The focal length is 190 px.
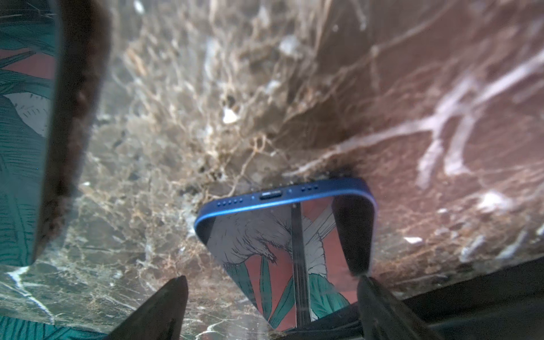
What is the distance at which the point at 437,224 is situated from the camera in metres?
0.08

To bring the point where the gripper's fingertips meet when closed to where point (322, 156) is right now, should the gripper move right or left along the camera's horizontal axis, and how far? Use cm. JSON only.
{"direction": "right", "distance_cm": 1.6}

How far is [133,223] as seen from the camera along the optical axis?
0.300 ft

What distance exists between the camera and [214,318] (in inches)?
7.90

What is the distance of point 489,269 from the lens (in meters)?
0.10

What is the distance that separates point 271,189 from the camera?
73 mm

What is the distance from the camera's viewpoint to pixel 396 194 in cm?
7.2

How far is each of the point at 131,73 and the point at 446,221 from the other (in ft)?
0.40

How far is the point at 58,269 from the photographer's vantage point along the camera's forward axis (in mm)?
132

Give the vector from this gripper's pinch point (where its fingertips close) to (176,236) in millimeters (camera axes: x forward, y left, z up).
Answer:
(3, 48, 21)

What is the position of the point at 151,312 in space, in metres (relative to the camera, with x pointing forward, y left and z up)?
(0.069, 0.043, -0.046)

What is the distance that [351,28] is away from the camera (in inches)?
1.59

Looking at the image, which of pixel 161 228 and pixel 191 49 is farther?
pixel 161 228

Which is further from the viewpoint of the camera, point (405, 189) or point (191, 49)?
point (405, 189)

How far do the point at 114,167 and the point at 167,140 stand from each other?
0.03 meters

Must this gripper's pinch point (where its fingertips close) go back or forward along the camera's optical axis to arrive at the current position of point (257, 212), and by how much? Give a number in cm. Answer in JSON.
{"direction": "back", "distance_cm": 2.1}

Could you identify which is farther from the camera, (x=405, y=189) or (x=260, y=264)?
(x=260, y=264)

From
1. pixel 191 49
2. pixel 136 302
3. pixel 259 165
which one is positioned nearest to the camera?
pixel 191 49

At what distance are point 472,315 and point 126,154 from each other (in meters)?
0.18

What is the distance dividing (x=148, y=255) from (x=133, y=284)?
0.195 feet

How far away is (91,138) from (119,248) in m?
0.07

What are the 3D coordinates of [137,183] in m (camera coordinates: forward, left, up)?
(0.073, 0.051, -0.003)

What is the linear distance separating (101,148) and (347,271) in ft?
0.40

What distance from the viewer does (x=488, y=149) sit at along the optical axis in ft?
0.19

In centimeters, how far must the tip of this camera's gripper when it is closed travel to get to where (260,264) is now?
1.1

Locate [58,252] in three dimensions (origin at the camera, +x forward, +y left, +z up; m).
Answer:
(0.114, 0.127, -0.043)

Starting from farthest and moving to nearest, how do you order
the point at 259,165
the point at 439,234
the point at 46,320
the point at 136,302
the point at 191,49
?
the point at 46,320 > the point at 136,302 > the point at 439,234 > the point at 259,165 > the point at 191,49
